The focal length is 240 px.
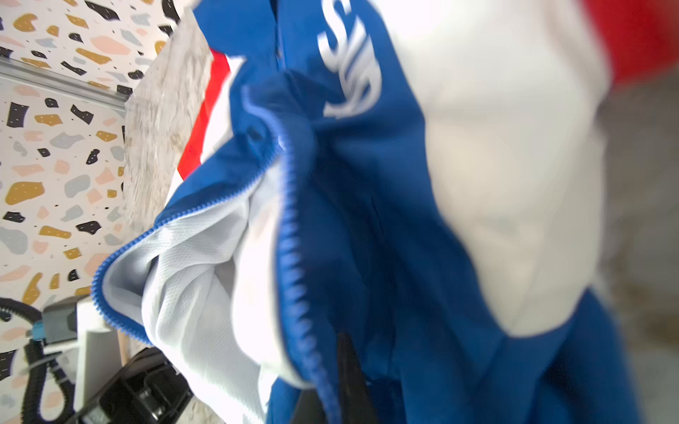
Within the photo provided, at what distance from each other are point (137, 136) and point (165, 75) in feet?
0.612

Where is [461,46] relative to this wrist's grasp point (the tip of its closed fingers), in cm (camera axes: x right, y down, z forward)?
(5.7, -11.9, 1.1)

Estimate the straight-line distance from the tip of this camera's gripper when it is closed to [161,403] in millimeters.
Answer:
233

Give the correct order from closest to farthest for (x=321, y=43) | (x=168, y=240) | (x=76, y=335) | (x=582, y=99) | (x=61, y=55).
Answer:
1. (x=582, y=99)
2. (x=168, y=240)
3. (x=321, y=43)
4. (x=76, y=335)
5. (x=61, y=55)

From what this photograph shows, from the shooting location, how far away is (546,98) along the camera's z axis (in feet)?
0.287

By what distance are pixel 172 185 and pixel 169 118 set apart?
11.2cm

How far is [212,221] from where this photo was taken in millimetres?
135

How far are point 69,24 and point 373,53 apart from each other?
0.643m

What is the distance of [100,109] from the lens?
63.5cm

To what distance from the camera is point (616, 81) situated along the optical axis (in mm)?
81

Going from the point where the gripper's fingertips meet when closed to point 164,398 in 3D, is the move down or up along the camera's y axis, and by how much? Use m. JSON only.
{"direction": "down", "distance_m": 0.114}

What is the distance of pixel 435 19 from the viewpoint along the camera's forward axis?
115 mm

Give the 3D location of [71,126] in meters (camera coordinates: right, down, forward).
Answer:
(-0.655, -0.196, 0.592)

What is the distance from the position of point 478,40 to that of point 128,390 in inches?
13.39

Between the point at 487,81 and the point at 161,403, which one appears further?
the point at 161,403

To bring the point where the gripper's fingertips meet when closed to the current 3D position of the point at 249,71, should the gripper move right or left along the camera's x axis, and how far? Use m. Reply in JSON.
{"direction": "left", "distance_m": 0.075}

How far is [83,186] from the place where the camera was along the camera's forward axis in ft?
1.978

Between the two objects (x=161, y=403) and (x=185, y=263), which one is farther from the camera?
(x=161, y=403)

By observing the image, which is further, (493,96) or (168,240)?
(168,240)

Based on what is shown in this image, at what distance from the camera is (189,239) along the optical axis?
138 millimetres

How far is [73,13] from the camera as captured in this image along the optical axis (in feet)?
1.377

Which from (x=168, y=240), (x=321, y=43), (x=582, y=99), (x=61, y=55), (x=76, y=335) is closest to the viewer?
(x=582, y=99)

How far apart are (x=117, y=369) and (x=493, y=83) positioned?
1.191ft

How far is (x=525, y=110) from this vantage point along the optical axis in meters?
0.091

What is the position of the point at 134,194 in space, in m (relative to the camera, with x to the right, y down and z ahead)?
(-0.448, -0.032, 0.533)

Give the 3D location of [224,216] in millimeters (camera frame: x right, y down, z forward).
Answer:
(-64, 4, 139)

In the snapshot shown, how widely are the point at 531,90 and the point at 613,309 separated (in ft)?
0.271
